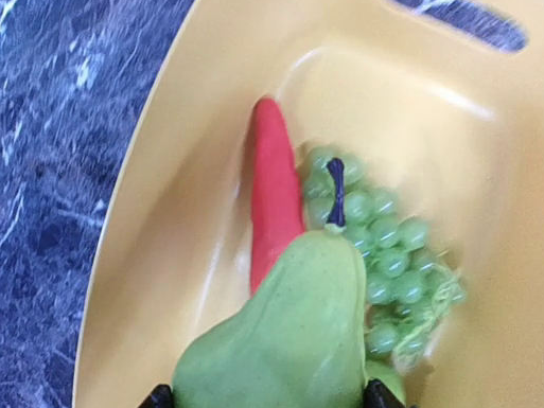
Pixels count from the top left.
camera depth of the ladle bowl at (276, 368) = Not found.
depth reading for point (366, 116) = 0.230 meters.
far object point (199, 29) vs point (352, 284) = Point (199, 29).
